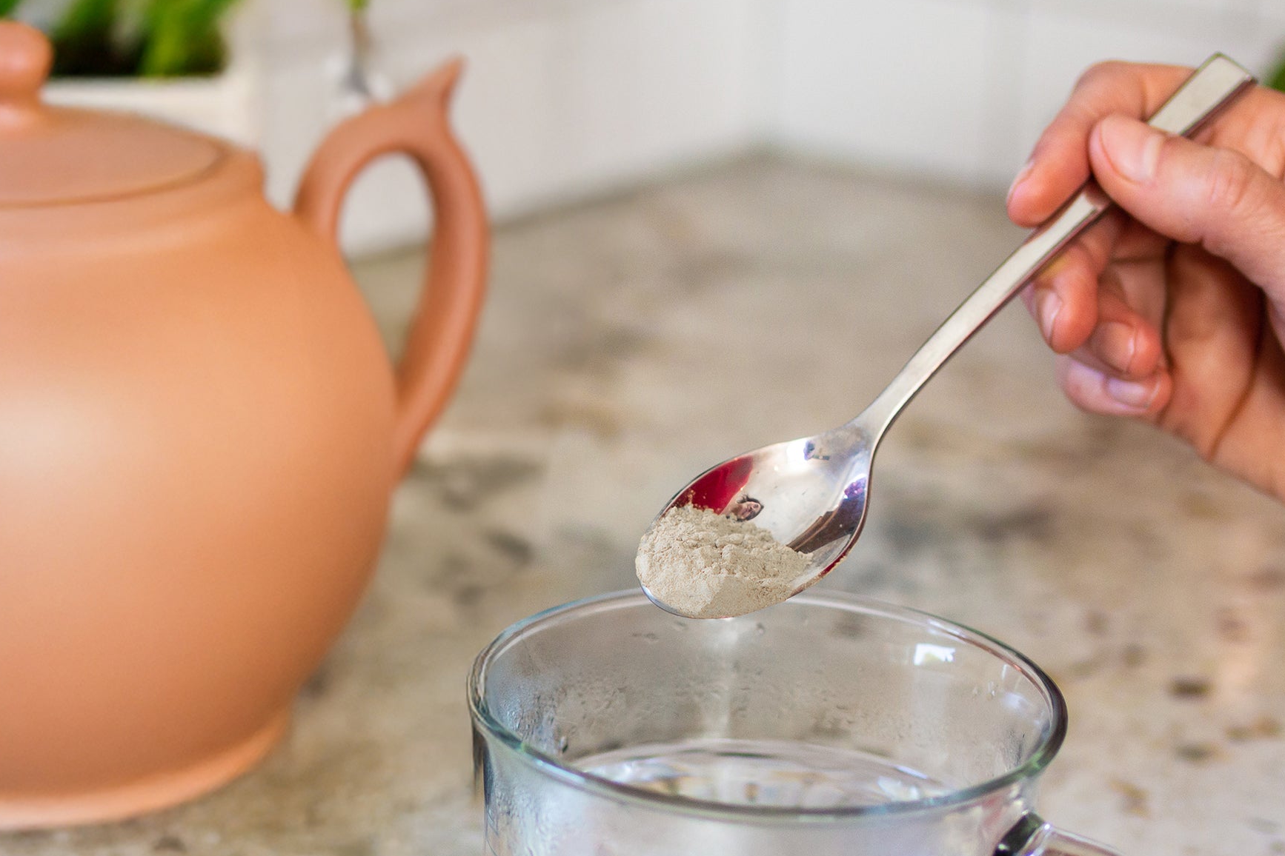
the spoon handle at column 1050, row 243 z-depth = 0.524 meters.
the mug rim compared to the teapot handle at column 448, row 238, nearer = The mug rim.
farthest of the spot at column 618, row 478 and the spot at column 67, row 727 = The spot at column 618, row 478.
